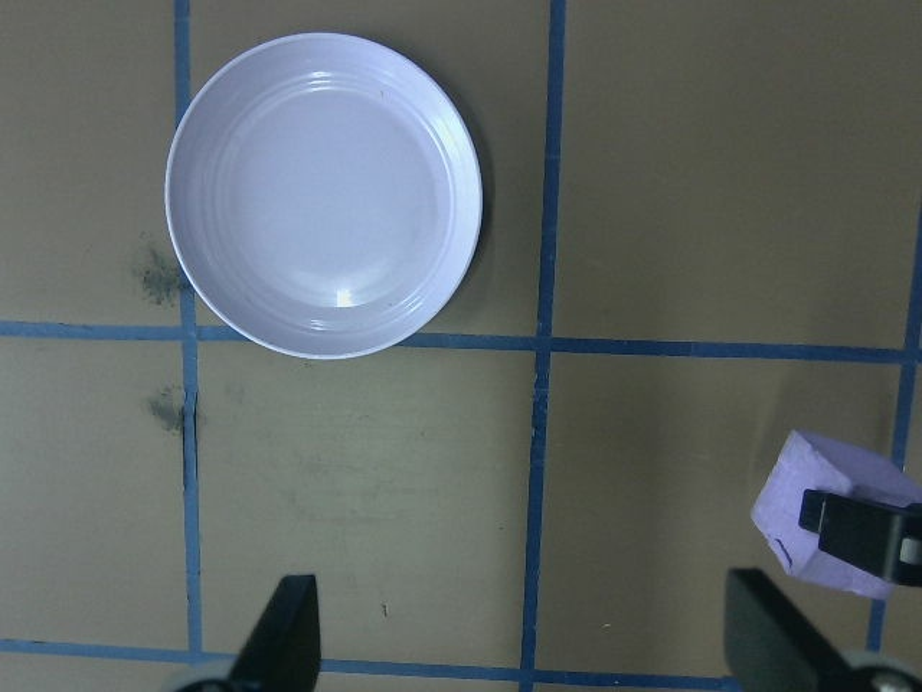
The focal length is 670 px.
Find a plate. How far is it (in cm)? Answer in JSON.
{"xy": [324, 195], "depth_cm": 43.3}
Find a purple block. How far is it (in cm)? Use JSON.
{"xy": [787, 498], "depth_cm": 37.9}
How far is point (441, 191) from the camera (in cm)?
42.8
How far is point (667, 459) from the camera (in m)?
0.449
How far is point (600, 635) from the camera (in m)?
0.466
